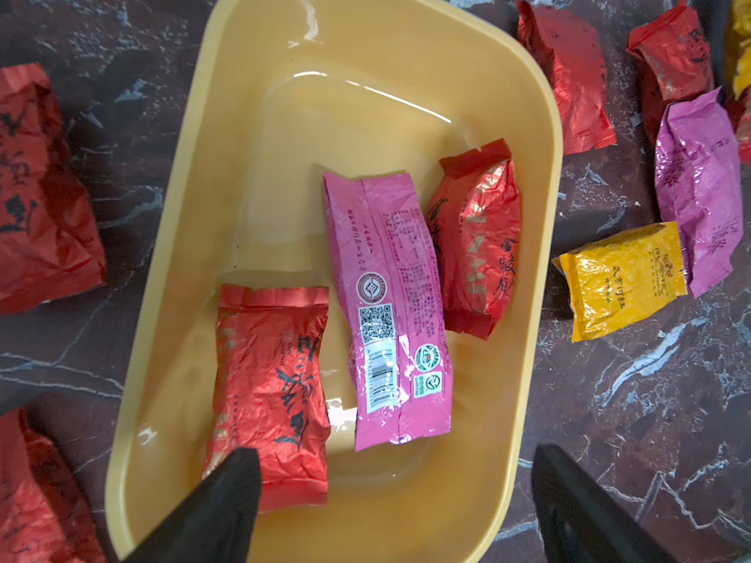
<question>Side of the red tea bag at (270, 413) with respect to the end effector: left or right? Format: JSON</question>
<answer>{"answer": "left"}</answer>
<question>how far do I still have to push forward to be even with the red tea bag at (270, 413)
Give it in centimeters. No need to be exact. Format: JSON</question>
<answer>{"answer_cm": 5}</answer>
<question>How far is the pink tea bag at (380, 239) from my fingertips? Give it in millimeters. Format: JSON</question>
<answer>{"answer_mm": 111}</answer>
